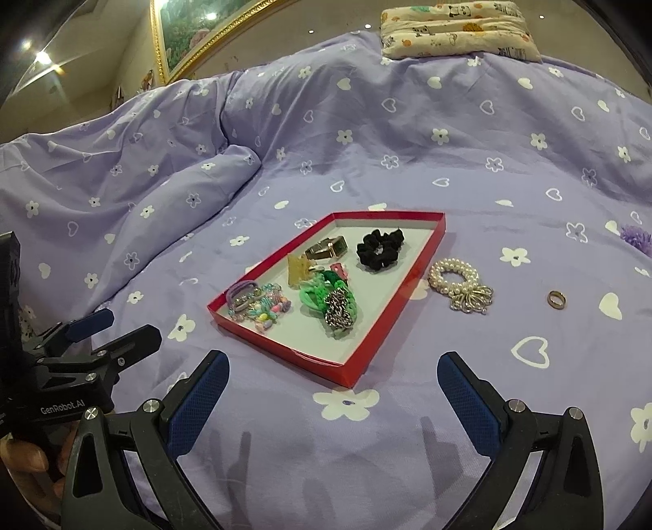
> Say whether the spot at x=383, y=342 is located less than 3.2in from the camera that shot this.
no
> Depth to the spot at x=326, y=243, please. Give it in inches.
approx. 15.6in
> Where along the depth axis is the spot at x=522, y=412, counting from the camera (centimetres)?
approx. 5.7cm
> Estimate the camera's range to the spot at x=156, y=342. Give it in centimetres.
approx. 13.2cm
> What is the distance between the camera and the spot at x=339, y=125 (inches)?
approx. 21.9in
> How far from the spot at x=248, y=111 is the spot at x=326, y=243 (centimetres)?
approx. 64.5cm
